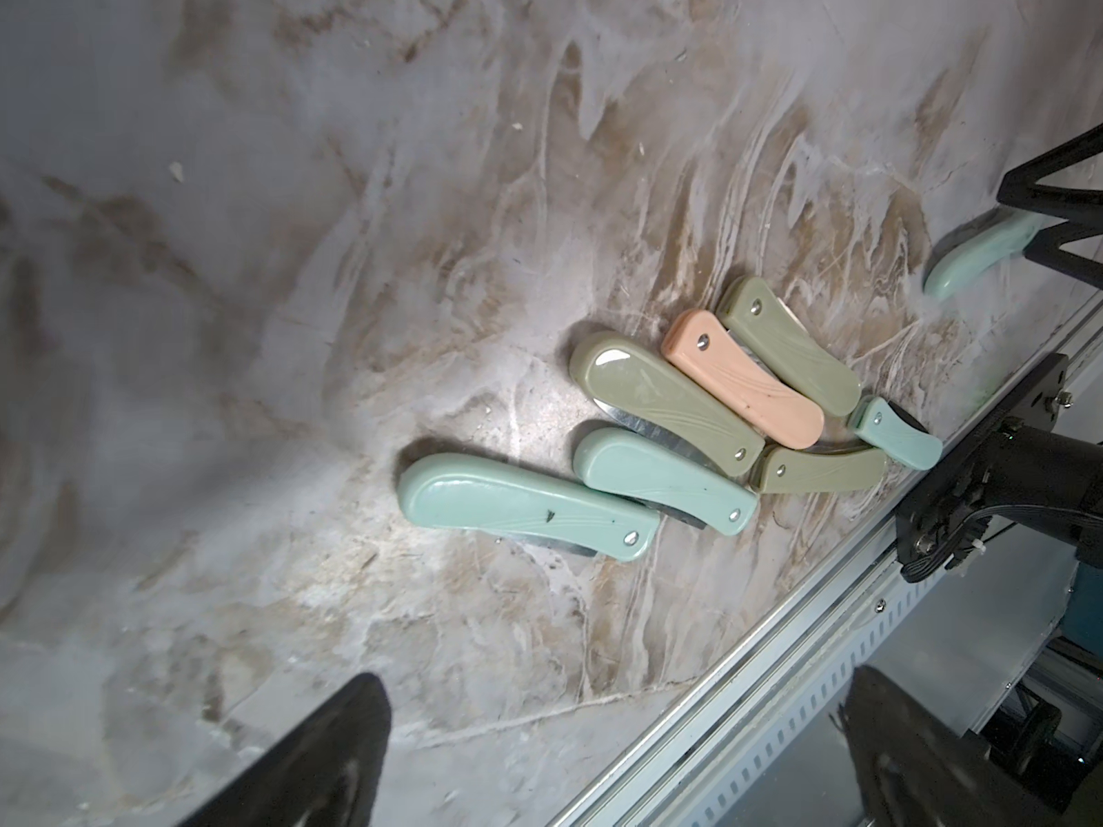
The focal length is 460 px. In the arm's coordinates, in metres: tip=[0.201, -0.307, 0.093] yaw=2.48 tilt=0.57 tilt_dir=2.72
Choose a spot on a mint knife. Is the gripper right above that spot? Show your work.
Mint knife: pixel (456, 489)
Going straight down, the gripper lands at: (504, 531)
Offset right in the image ≈ -0.013 m
Offset up in the image ≈ 0.018 m
Image right, in the arm's axes = (cos(yaw), sin(yaw)) = (cos(2.48), sin(2.48)) = (-0.789, 0.614)
Image up, in the arm's axes = (-sin(yaw), cos(yaw)) = (-0.614, -0.789)
Move = offset right × image right + offset up × image up = -0.013 × (-0.789, 0.614) + 0.018 × (-0.614, -0.789) = (-0.001, -0.022) m
New position = tip + move = (0.201, -0.307) + (-0.001, -0.022) = (0.200, -0.329) m
Length of the move = √((-0.001)² + (-0.022)²) = 0.022 m
Lined up (within 0.02 m)? 0.022 ≥ 0.02, so no
